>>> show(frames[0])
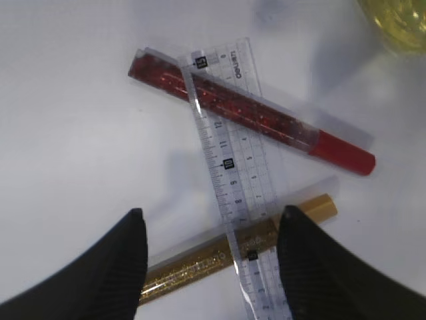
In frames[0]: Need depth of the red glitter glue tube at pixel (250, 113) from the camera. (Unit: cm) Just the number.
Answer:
16.2
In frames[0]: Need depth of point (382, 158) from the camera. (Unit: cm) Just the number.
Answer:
17.8
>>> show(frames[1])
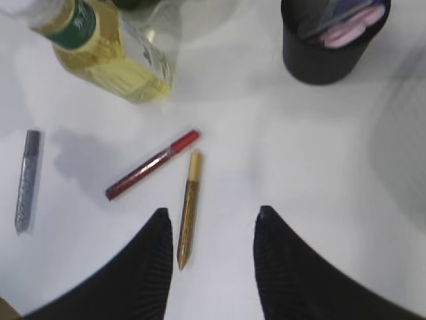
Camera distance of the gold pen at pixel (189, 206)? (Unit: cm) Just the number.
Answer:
35.4
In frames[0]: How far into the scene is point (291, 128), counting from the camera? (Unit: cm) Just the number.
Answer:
16.4
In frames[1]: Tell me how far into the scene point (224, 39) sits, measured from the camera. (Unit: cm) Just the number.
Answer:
38.3
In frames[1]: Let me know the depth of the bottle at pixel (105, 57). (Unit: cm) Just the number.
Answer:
26.9
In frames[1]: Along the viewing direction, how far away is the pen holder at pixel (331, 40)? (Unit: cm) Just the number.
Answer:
25.9
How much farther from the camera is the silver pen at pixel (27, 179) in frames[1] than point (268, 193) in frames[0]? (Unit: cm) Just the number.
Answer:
22.9
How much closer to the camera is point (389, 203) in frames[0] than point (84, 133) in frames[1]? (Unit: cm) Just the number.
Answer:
22.4
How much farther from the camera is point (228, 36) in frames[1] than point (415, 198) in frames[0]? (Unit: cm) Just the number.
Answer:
20.0
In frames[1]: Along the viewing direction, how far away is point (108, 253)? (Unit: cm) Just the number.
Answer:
38.0
